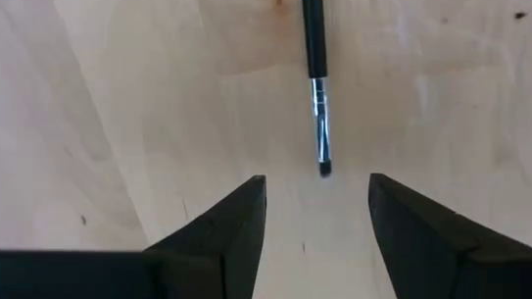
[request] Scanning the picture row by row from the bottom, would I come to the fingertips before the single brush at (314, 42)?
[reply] Yes.
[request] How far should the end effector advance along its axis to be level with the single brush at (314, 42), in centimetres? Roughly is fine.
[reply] That'd be 1 cm.
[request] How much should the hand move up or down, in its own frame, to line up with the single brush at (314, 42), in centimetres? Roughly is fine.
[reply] Move 5 cm up.
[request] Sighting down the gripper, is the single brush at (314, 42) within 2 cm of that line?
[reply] no
